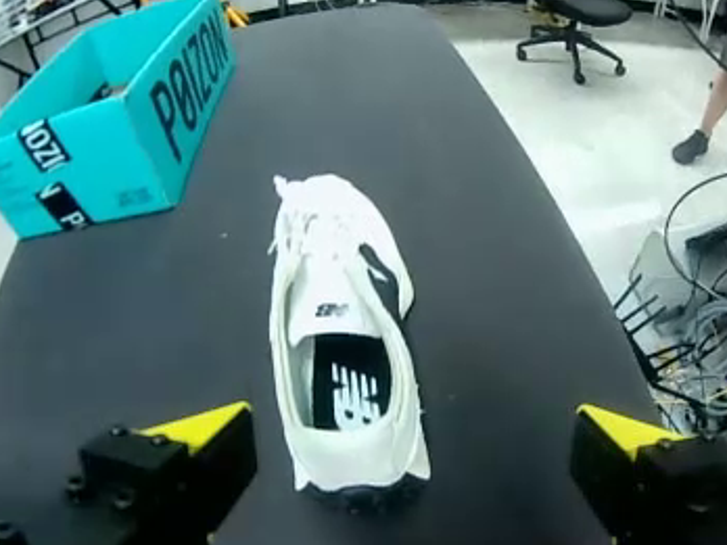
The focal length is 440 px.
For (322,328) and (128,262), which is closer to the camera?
(322,328)

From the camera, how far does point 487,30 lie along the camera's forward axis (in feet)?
8.203

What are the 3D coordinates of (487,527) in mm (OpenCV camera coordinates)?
(80, 174, 255)

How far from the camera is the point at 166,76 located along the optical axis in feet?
1.479

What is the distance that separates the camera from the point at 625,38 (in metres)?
2.430

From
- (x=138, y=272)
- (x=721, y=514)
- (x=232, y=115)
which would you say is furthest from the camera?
(x=232, y=115)

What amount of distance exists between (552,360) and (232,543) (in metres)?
0.284

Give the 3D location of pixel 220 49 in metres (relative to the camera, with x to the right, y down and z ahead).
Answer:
(-0.246, -0.367, 0.639)

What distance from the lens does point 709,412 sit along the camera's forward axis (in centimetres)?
77.4

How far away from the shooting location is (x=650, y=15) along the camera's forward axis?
2.828m

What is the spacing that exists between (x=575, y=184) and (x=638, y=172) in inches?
13.33

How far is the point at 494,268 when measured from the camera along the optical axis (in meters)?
0.389

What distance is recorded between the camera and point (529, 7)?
2779mm

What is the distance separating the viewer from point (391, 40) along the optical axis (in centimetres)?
73.2

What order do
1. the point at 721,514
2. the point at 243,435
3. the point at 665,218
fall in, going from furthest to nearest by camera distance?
1. the point at 665,218
2. the point at 243,435
3. the point at 721,514

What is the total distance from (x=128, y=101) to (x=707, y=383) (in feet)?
4.098

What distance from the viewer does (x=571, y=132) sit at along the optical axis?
1732mm

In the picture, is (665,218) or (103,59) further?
(665,218)

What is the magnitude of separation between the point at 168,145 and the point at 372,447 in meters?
0.419

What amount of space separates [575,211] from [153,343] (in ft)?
4.772

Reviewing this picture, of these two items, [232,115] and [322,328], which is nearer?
[322,328]

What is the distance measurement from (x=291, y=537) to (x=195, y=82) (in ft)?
1.829

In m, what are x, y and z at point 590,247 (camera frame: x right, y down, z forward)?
(0.750, -0.081, 1.326)
